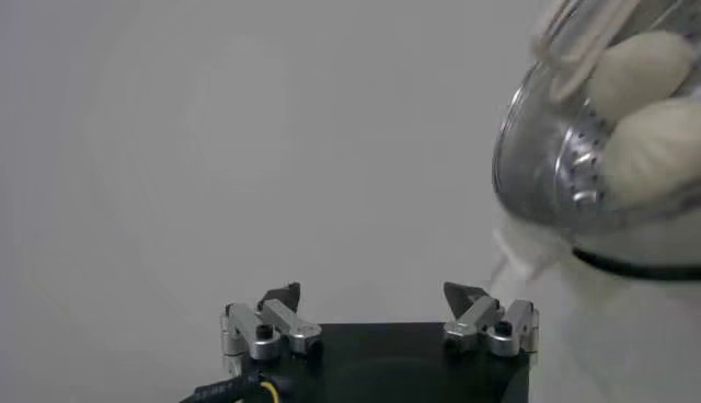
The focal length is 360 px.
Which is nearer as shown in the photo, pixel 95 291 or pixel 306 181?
pixel 306 181

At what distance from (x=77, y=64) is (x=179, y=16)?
196mm

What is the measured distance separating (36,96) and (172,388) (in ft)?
1.957

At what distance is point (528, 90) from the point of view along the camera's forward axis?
0.380 metres

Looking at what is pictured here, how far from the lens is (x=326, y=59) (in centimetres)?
55.3

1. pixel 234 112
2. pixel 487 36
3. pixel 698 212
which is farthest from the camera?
pixel 234 112

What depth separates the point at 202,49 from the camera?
1.885 feet

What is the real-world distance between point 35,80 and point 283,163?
447 millimetres

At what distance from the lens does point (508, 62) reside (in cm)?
54.1

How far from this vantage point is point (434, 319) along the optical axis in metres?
0.669

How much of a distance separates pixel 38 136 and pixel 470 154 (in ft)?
2.448

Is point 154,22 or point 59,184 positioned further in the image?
point 59,184

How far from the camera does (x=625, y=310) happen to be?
296 millimetres

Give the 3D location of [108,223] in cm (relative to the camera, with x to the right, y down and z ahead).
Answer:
(-43.9, 3.0, 65.1)

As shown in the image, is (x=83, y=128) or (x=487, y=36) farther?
(x=83, y=128)

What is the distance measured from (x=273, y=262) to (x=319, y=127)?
0.251 metres

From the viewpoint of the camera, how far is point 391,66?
21.61 inches

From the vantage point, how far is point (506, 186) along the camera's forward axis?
36.0 cm

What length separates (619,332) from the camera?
0.312 metres

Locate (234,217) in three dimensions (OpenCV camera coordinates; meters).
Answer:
(-0.201, 0.017, 0.626)

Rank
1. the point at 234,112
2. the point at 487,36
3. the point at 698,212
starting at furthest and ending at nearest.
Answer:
the point at 234,112
the point at 487,36
the point at 698,212

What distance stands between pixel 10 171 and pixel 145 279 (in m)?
0.310

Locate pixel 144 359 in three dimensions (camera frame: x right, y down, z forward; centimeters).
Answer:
(-41.3, 30.4, 71.5)
